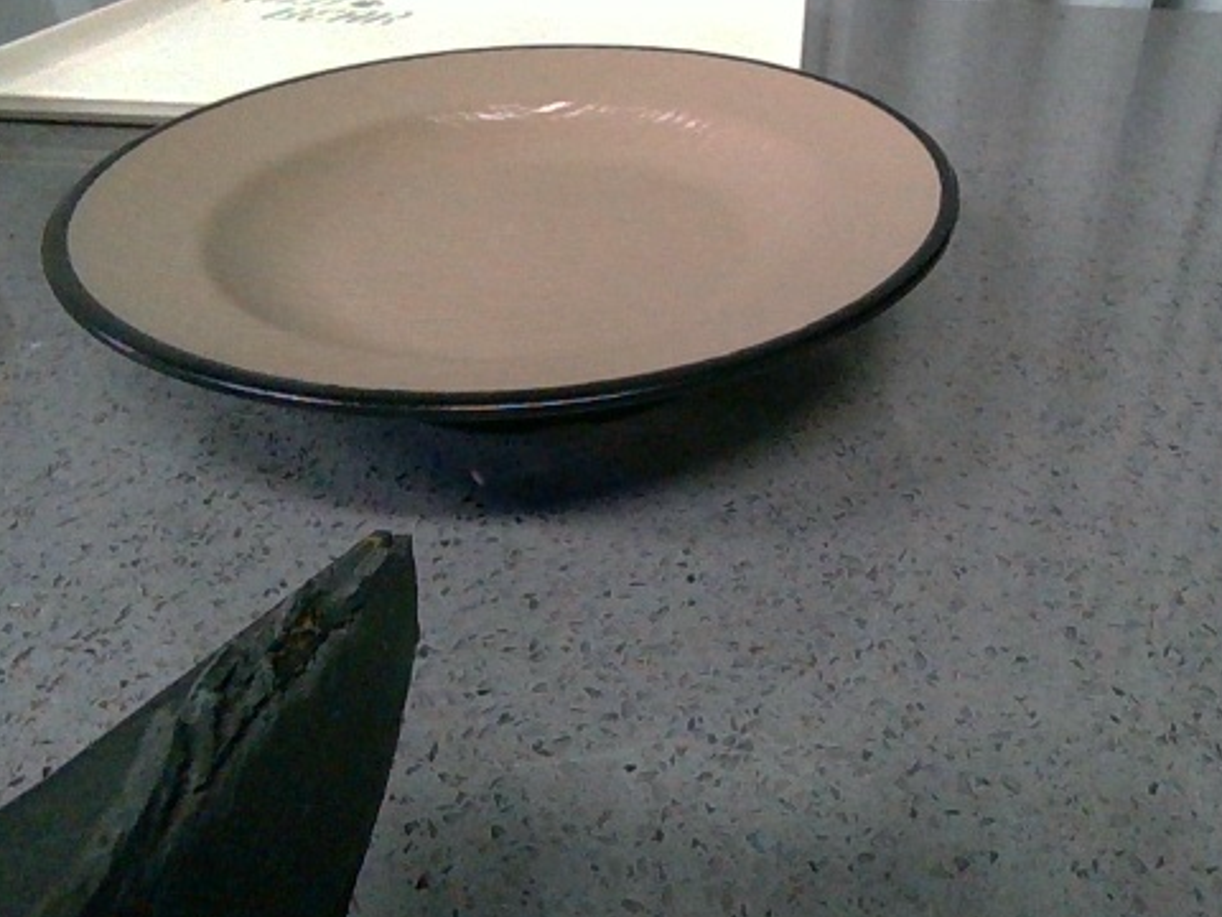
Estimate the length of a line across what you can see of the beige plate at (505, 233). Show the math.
Physical size ≈ 20.2 cm
Edge pixels: (47, 234), (948, 234)
Size in the image = 948 − 47 = 901 px
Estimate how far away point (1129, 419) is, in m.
0.257
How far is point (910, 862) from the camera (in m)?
0.153
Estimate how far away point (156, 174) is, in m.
0.265
